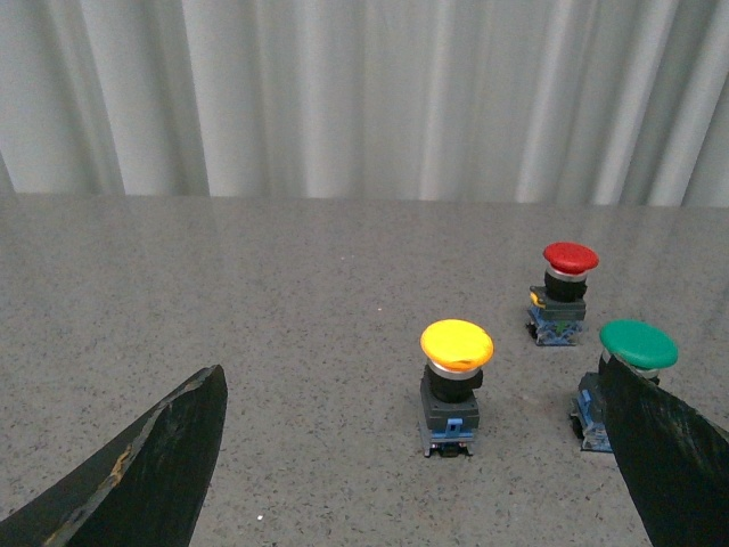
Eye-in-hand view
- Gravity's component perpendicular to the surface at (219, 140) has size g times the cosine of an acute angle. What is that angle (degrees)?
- 90 deg.
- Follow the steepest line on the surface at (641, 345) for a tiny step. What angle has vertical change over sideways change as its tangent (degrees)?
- 4 deg.
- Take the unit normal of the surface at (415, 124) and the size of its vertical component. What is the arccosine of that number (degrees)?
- 88 deg.
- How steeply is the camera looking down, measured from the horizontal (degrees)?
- 29 deg.
